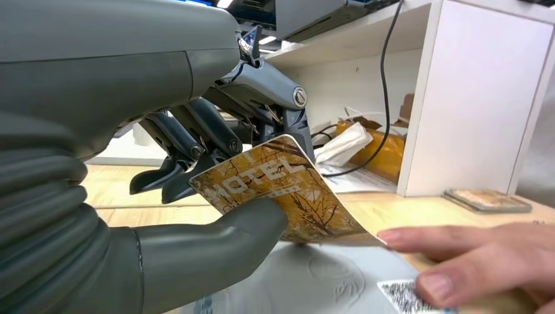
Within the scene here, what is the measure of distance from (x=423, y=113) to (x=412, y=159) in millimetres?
54

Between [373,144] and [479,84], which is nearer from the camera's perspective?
[479,84]

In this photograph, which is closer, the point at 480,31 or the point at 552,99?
the point at 480,31

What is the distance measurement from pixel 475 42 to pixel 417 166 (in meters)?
0.156

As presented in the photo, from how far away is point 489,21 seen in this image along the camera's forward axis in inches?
12.65

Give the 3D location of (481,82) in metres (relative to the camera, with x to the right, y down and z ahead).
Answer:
(0.245, -0.092, 0.337)

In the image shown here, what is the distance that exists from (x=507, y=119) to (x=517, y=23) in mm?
114

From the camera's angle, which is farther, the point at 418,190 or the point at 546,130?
the point at 546,130

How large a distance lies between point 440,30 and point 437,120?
99 millimetres

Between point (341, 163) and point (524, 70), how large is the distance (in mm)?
264

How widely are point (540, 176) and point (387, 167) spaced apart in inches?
12.98

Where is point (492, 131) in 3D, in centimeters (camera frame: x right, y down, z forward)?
(27.6, -3.6, 36.0)

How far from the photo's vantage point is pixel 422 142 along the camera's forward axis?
13.13 inches

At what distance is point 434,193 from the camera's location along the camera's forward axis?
35.9 centimetres

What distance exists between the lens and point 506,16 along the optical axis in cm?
32.6

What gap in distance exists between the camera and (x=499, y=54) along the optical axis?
0.335m

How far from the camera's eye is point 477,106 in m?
0.343

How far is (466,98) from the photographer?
336mm

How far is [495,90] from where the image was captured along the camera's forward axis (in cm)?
34.6

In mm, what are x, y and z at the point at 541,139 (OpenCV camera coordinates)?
(476, -35, 506)

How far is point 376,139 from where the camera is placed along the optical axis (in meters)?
0.446
